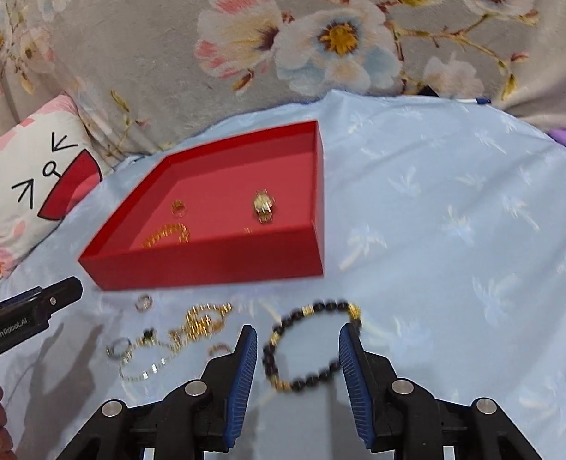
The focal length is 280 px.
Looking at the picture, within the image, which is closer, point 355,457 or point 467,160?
point 355,457

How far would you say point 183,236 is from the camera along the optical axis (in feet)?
0.983

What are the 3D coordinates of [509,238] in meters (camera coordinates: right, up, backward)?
(0.197, -0.001, -0.193)

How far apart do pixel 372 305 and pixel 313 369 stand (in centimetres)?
5.9

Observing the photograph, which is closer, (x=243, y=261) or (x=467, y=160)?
(x=243, y=261)

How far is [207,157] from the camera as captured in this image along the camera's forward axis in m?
0.418

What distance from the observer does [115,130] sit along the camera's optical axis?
593mm

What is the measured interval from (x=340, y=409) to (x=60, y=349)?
27.7 cm

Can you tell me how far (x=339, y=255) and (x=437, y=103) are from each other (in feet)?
1.181

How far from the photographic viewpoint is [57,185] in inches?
19.07

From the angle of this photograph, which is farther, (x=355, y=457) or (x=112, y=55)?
(x=112, y=55)

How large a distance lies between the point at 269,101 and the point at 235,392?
554mm

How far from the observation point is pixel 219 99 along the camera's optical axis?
53.7 cm

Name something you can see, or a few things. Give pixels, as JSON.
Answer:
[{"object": "bead bracelet", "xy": [312, 345]}]

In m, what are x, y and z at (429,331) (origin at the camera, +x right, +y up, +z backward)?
(0.091, -0.061, -0.153)

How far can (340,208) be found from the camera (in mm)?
277

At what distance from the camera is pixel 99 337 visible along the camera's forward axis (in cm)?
21.3

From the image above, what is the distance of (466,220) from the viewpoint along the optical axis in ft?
0.716
